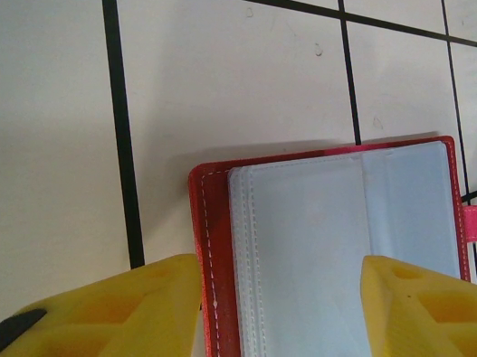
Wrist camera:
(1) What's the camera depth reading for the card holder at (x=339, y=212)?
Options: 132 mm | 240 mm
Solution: 132 mm
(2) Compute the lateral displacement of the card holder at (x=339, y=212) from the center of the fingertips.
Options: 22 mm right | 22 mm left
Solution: 22 mm right
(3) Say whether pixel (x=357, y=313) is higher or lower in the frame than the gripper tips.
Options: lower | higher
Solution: lower
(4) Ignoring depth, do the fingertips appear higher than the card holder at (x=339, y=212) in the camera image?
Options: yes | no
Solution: no
